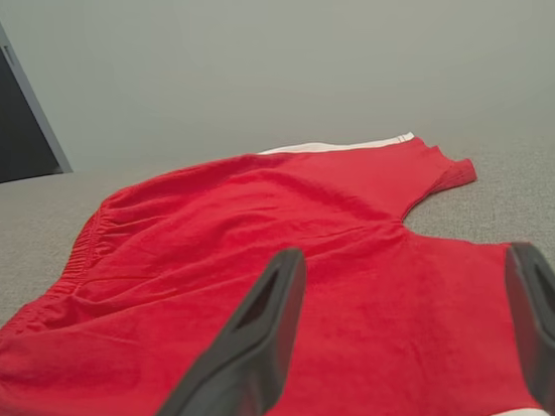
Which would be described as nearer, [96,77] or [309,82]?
[309,82]

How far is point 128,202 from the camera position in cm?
41.4

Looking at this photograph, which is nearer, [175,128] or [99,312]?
[99,312]

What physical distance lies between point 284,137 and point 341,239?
1.953 feet

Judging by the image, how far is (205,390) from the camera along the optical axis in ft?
0.25

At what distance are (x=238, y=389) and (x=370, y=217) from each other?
0.29 m

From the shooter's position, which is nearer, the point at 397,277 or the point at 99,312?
the point at 397,277

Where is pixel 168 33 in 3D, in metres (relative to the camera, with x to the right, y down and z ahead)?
(-0.171, -0.284, 0.883)

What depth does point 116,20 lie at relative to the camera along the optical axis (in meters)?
0.91

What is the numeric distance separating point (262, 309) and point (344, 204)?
11.37 inches

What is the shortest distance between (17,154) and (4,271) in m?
1.62

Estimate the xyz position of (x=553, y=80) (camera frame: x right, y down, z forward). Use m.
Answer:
(0.419, -0.200, 0.699)

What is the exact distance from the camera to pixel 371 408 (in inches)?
8.71

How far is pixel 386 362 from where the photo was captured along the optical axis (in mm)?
240

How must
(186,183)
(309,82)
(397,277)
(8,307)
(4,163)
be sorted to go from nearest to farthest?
1. (397,277)
2. (8,307)
3. (186,183)
4. (309,82)
5. (4,163)

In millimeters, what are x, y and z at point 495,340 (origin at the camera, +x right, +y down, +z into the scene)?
(99, 62, 215)

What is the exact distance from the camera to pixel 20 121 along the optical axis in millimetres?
1920

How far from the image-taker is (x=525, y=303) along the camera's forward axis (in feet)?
0.27

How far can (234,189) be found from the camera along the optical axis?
41.9 centimetres

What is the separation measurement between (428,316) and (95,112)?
2.943 feet

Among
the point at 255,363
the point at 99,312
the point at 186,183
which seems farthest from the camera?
the point at 186,183

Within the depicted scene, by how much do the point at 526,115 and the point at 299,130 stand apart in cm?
38.5

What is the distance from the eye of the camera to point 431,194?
0.37 m
